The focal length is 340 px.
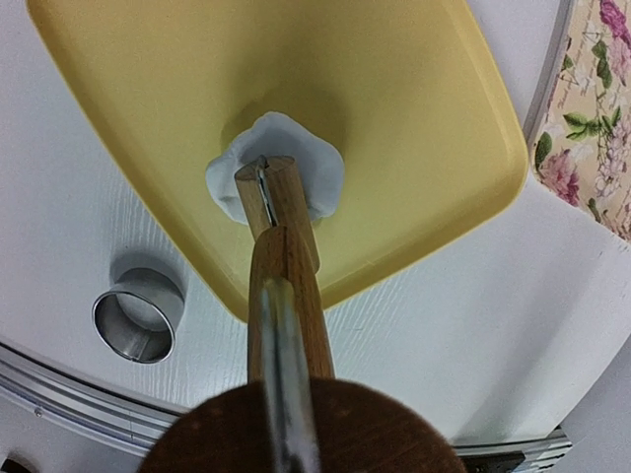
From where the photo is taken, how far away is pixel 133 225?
0.675 feet

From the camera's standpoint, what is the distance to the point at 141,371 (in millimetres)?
260

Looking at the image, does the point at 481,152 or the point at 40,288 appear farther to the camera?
the point at 40,288

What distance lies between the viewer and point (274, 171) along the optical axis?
136 mm

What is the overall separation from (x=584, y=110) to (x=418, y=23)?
0.463 ft

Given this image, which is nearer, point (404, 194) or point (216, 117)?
point (216, 117)

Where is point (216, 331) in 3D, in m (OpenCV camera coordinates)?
(-0.069, 0.070, 0.241)

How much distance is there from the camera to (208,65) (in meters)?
0.168

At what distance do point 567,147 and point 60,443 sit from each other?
0.613 m

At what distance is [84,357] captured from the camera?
25.4 cm

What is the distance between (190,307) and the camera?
233mm

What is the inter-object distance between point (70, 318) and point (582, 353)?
0.518 meters

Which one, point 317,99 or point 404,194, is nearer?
point 317,99

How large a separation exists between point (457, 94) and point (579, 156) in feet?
0.378

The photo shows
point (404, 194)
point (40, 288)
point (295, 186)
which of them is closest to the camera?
point (295, 186)

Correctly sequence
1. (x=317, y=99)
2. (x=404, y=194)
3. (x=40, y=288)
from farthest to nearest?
(x=40, y=288) > (x=404, y=194) > (x=317, y=99)

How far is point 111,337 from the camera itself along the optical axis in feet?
0.685

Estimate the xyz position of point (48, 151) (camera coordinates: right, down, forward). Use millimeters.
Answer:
(-178, -59, 181)

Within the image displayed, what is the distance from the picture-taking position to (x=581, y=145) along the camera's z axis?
0.617ft

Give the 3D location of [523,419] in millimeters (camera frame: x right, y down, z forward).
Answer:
(265, 225, 320)

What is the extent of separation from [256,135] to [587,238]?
0.275m

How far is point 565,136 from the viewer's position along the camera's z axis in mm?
186

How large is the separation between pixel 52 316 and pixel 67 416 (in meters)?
0.138
